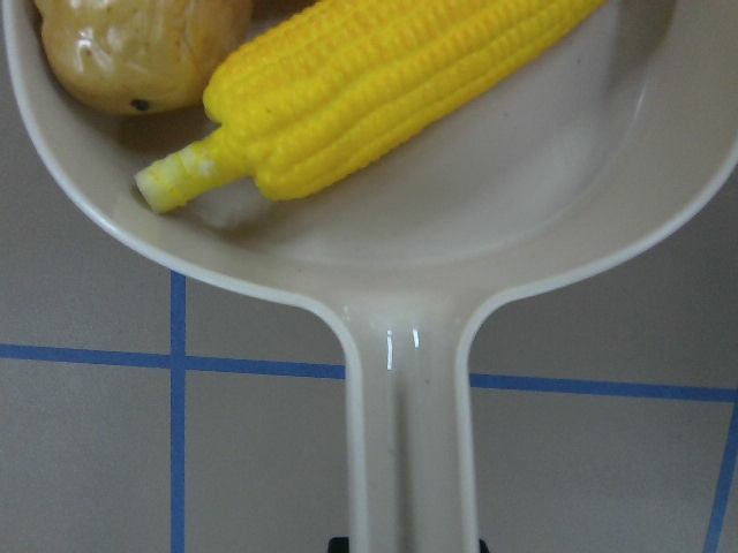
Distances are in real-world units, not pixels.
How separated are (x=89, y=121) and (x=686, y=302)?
371 mm

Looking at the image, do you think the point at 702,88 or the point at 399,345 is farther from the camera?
the point at 702,88

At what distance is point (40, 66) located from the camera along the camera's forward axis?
5.98 inches

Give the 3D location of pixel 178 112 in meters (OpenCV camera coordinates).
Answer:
(-0.063, -0.055, 0.177)

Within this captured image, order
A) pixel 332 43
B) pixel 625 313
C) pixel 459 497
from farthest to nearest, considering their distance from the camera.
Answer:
pixel 625 313, pixel 332 43, pixel 459 497

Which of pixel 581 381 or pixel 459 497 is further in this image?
pixel 581 381

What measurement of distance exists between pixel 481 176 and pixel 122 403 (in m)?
0.316

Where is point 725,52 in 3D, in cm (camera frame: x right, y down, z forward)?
(10.6, -6.8, 15.9)

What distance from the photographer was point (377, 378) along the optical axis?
0.130 meters

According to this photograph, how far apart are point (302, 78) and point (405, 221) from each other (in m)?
0.057

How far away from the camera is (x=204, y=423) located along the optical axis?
1.260 ft

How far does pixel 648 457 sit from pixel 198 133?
0.380 meters

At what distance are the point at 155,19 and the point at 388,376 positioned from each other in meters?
0.116

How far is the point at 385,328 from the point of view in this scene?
13.2 cm

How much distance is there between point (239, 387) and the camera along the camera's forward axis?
379 mm

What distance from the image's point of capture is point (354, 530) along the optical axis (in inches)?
5.02

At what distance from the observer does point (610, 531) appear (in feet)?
1.318

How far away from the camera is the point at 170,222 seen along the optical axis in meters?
0.157

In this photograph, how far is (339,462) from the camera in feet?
1.280

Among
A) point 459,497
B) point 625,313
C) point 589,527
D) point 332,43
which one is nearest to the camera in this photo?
point 459,497

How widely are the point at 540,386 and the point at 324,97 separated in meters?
0.293

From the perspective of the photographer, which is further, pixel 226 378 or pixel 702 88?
pixel 226 378

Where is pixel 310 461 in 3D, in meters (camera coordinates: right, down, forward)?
(-0.043, 0.132, 0.390)
